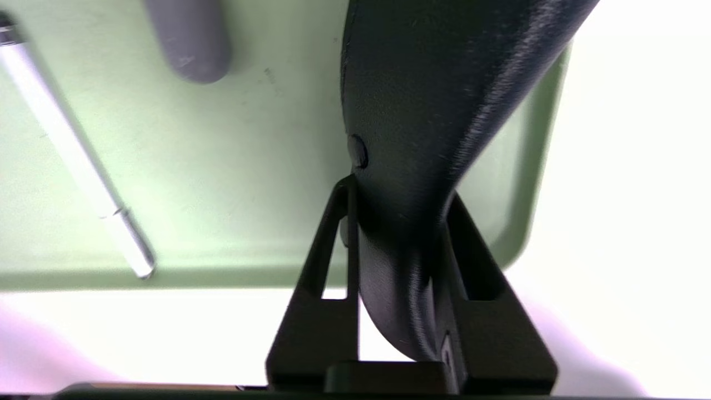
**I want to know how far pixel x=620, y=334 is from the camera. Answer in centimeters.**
Somewhere near 22.4 cm.

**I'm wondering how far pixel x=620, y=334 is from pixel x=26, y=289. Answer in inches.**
approx 14.7 in

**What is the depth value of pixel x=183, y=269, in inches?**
It's 8.5 in away.

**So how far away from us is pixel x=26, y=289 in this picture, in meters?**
It's 0.224 m away.

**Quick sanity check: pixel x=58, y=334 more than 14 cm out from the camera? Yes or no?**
yes

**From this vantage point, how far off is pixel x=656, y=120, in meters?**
The depth is 0.151 m.

